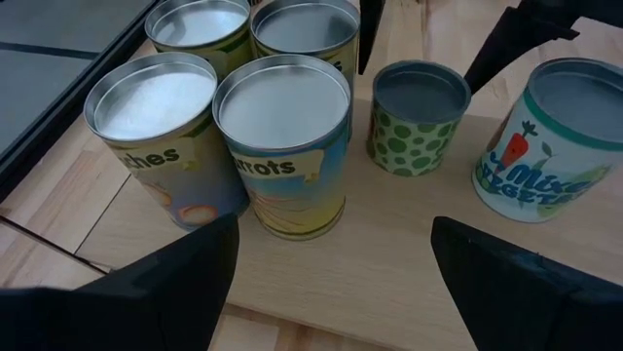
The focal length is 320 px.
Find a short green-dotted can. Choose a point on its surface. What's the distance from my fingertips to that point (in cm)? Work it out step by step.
Where the fingertips would meet: at (343, 234), depth ≈ 11.0 cm
Short green-dotted can: at (419, 118), depth ≈ 20.8 cm
Ahead = object depth − fingertip depth = 20.8 − 11.0 = 9.8 cm
Right of the fingertips ≈ 5.9 cm
Down from the fingertips ≈ -5.9 cm
Total distance = √(ahead² + right² + down²) = √(9.8² + 5.9² + (-5.9)²) = 12.9 cm
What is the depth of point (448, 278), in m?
0.097
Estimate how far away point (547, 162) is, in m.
0.176
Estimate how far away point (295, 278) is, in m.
0.206
